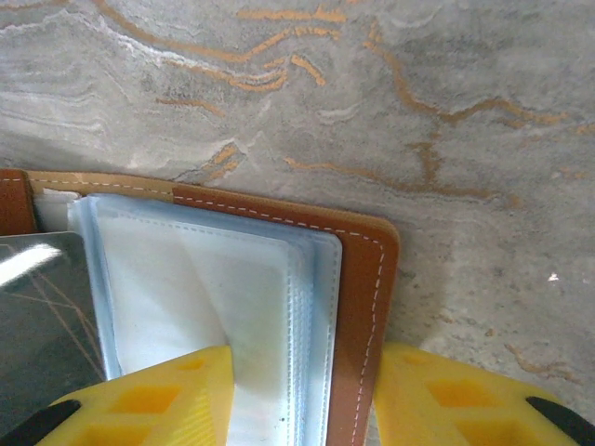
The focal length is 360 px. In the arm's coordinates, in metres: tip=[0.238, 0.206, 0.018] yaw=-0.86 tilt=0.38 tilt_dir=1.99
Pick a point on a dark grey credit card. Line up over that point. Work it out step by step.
Dark grey credit card: pixel (54, 341)
Spot straight below the gripper: (302, 360)
Offset right in the picture: about -0.064 m
Offset up in the picture: about 0.004 m
Picture right, in the arm's axes = (cos(yaw), sin(yaw)) = (cos(-0.86), sin(-0.86)) = (0.652, -0.758)
Picture up, in the arm's axes = (-sin(yaw), cos(yaw)) = (0.758, 0.652)
Move = offset right * picture right + offset up * picture up = -0.064 * (0.652, -0.758) + 0.004 * (0.758, 0.652) = (-0.039, 0.051) m
New position = tip + move = (0.238, 0.206) + (-0.039, 0.051) = (0.199, 0.257) m
Distance to move = sqrt((-0.039)^2 + 0.051^2) = 0.064 m
Already lined up (within 0.02 m)? 0.064 >= 0.02, so no
